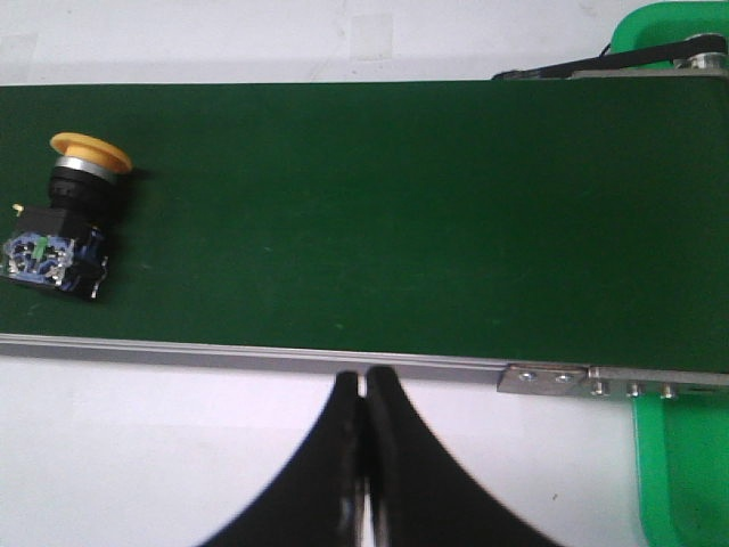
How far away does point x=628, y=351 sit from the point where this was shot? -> 23.9 cm
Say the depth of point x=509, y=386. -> 27.9 cm
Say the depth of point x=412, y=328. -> 25.3 cm
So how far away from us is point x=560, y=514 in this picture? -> 28.0 cm
